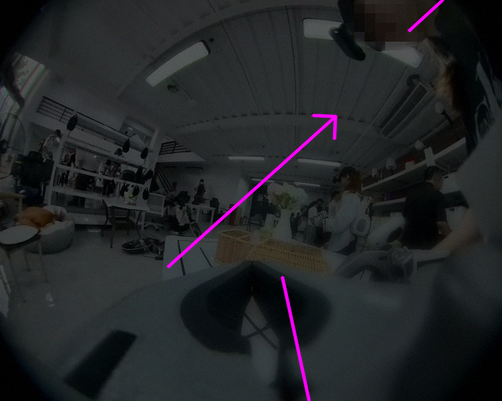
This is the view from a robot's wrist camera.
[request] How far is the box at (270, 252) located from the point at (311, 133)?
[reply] about 10.5 feet
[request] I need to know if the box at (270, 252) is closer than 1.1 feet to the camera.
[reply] yep
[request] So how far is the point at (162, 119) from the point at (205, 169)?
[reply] about 9.2 feet
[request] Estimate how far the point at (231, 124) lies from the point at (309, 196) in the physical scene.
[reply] about 13.2 feet
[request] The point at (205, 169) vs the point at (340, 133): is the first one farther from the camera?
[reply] yep
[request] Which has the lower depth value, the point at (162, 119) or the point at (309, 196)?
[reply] the point at (162, 119)
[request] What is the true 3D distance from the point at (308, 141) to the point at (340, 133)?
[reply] about 2.8 feet
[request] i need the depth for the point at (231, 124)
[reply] about 8.4 feet
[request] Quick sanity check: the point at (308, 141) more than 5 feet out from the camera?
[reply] yep
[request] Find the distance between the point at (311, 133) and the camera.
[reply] about 8.4 feet
